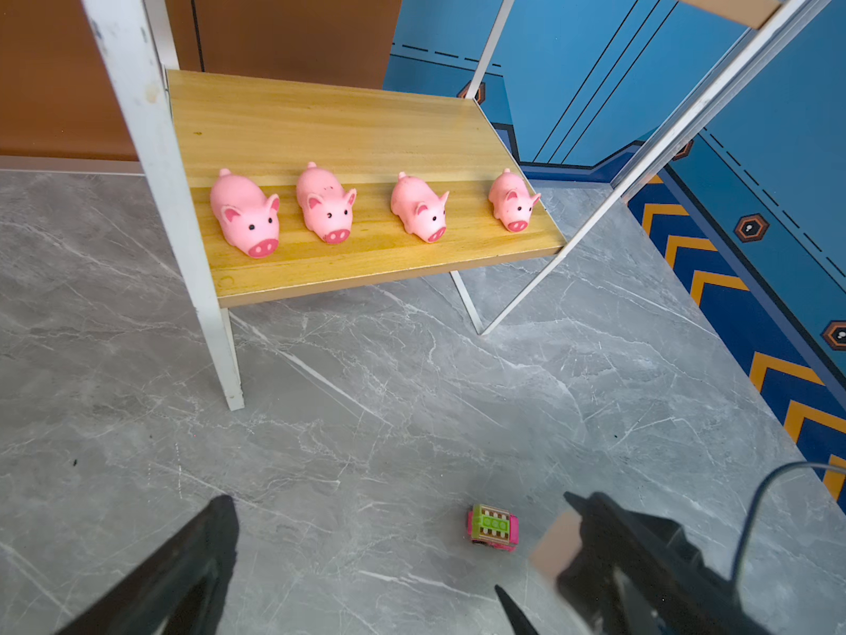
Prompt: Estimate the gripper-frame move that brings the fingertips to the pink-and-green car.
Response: To touch the pink-and-green car, the robot must shift its gripper 0.070m to the right, 0.205m down and 0.136m forward.

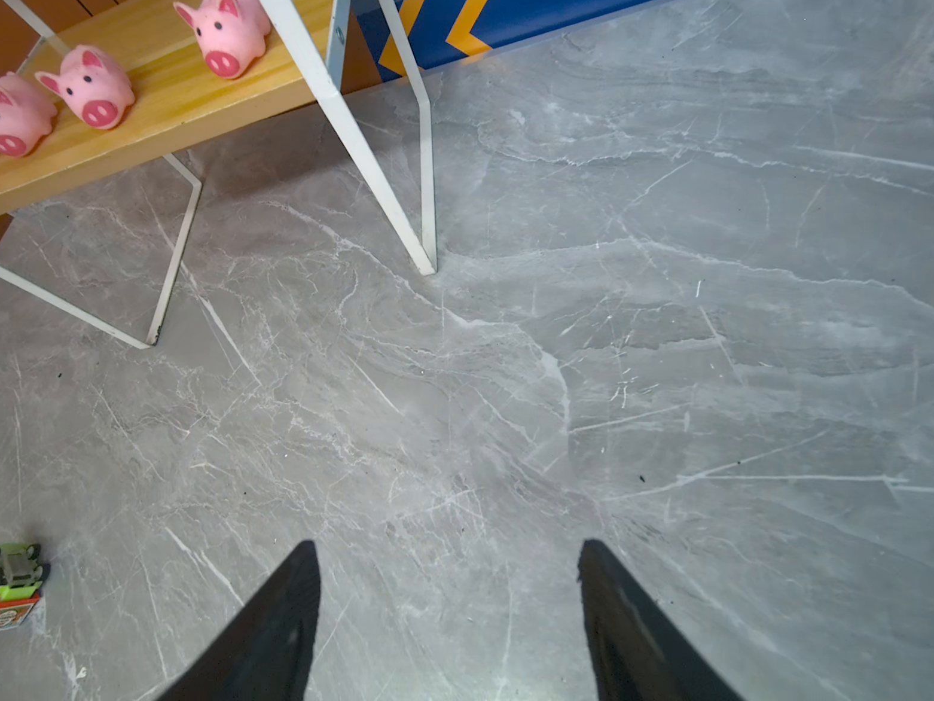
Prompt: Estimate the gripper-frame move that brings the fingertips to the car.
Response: To touch the car, the robot must shift its gripper 0.321m to the left, 0.193m down and 0.133m forward.

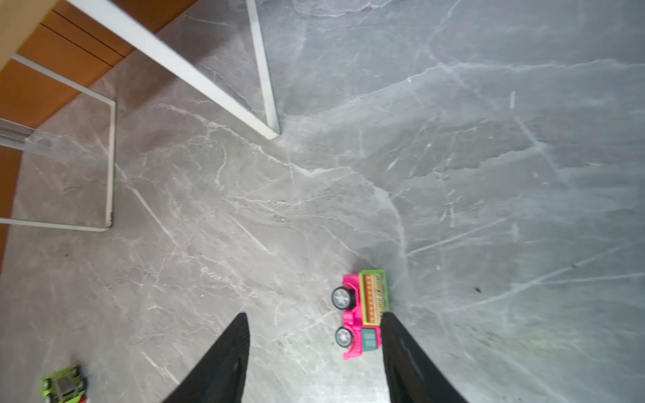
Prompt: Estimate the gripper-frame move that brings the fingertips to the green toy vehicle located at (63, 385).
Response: To touch the green toy vehicle located at (63, 385), the robot must shift its gripper 0.294m to the left, 0.222m down and 0.085m forward.

